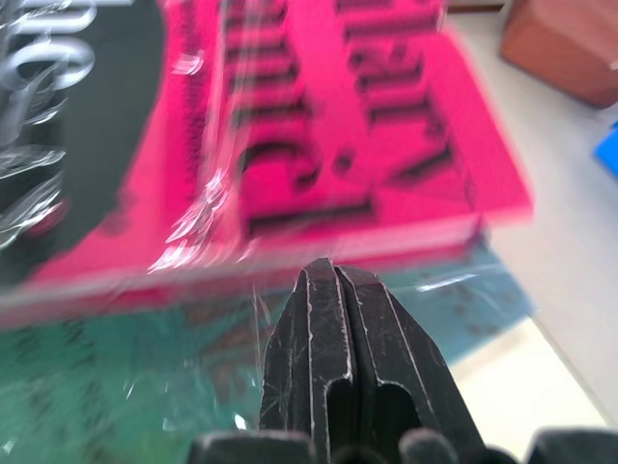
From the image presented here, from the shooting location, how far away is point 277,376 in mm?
62

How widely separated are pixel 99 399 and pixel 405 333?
0.408 ft

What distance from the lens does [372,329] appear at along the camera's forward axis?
67 mm

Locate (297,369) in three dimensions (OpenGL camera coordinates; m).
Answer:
(-0.001, -0.022, -0.061)

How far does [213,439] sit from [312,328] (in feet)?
0.085

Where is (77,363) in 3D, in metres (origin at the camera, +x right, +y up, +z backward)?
(-0.083, -0.048, -0.138)

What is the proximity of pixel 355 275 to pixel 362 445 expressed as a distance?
0.106ft

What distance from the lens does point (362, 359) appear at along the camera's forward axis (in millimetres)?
62

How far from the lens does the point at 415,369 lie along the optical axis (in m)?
0.061

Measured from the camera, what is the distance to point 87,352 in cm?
13.9

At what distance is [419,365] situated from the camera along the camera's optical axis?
62mm

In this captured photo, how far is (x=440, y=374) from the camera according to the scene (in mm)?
62

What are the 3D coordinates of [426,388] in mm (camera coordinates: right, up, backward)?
(19, -24, -59)

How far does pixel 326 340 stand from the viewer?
0.211 feet

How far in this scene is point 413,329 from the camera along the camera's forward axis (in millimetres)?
68
